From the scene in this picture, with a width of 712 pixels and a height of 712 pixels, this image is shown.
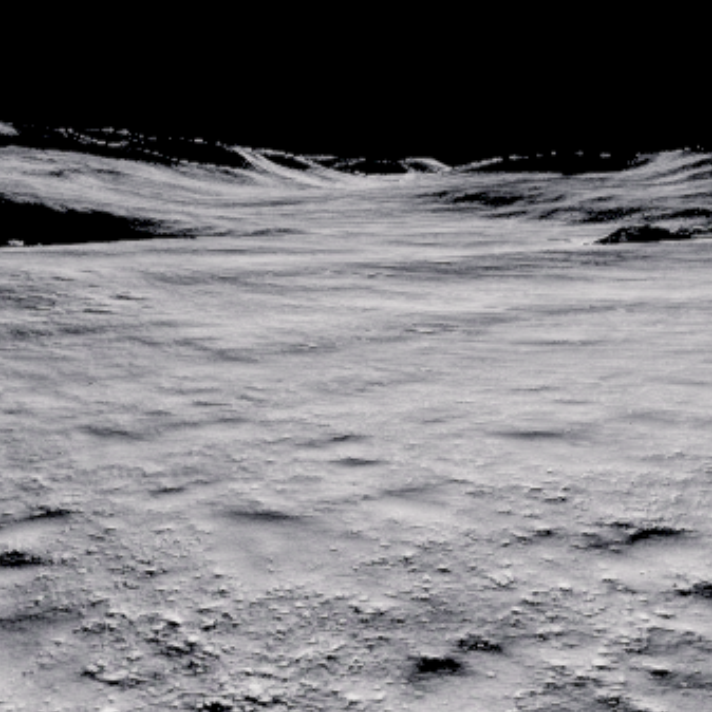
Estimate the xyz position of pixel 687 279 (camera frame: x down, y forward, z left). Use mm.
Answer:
(-2980, 32925, -14067)

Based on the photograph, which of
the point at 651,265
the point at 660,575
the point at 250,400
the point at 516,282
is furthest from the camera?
the point at 651,265

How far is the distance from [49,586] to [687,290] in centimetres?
2810

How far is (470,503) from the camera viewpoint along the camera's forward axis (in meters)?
6.91

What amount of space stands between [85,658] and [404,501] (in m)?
3.63

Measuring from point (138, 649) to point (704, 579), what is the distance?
4.22m

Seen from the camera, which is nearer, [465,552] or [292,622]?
[292,622]

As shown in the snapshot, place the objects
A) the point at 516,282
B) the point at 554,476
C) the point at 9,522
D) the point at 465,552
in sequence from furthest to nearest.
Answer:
the point at 516,282
the point at 554,476
the point at 9,522
the point at 465,552

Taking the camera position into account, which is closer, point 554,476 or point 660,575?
point 660,575

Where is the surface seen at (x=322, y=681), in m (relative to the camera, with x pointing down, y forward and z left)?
(2.08, 4.10, 0.22)

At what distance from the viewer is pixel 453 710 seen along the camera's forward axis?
3.85 metres

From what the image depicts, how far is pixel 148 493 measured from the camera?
7.32 metres

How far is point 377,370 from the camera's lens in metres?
13.9

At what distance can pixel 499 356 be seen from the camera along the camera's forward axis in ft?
49.8

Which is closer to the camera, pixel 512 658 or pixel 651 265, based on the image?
pixel 512 658

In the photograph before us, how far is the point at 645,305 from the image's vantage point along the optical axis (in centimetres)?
2387

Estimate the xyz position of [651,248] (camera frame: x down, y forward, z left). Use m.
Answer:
(-6.30, 47.40, -18.05)

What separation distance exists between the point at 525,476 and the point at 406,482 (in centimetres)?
127

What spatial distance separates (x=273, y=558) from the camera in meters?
5.74

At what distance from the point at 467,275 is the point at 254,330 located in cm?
1765

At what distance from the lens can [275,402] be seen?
11.5 metres

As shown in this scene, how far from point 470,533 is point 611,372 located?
7.58 metres

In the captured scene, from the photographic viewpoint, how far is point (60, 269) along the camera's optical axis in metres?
31.4
